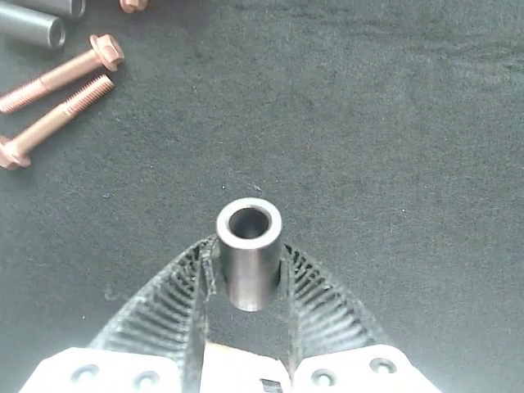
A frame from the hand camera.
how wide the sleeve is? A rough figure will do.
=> 2 centimetres
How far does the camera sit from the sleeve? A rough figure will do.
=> 11 centimetres
